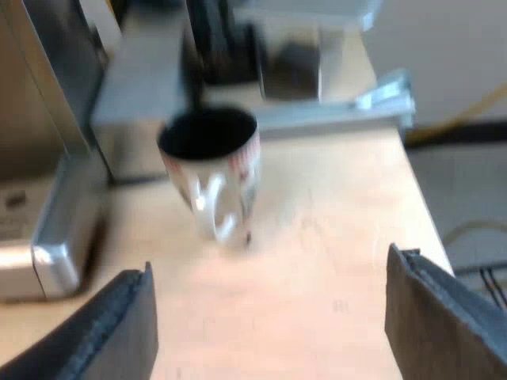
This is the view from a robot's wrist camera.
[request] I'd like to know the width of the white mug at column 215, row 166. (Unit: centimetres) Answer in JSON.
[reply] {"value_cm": 7.4}
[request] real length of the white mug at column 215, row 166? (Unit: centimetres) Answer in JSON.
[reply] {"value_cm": 11.3}
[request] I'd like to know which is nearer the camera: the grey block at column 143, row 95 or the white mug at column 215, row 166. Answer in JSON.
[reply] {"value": "white mug"}
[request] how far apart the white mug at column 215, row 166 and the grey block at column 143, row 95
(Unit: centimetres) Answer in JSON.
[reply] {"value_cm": 16.9}
